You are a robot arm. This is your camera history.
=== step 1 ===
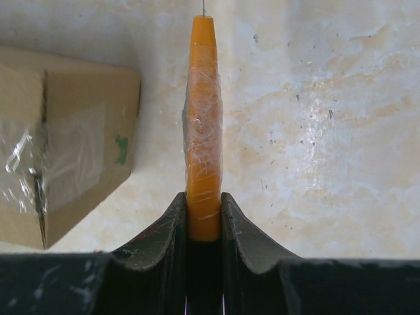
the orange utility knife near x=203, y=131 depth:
12 centimeters.
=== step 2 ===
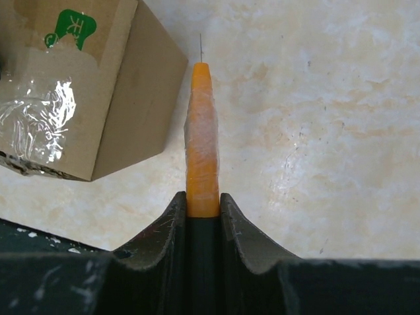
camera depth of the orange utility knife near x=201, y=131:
14 centimeters.
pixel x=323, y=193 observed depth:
36 centimeters.
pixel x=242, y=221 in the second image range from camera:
10 centimeters.
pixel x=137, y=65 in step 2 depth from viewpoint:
20 centimeters.
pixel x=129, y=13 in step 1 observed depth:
23 centimeters.
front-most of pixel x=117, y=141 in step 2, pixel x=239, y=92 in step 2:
Pixel x=117, y=141 in step 2.
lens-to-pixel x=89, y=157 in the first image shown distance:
18 centimeters.
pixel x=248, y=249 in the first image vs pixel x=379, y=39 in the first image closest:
Pixel x=248, y=249 in the first image.
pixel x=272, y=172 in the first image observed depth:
25 centimeters.
